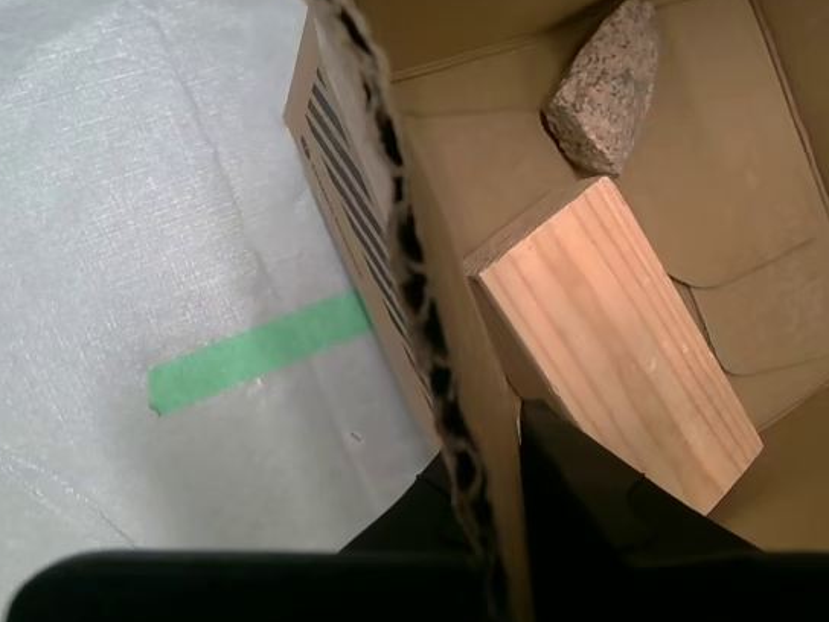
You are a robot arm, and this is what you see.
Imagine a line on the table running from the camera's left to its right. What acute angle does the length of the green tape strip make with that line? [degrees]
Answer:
23
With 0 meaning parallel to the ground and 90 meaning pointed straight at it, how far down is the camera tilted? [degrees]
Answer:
79
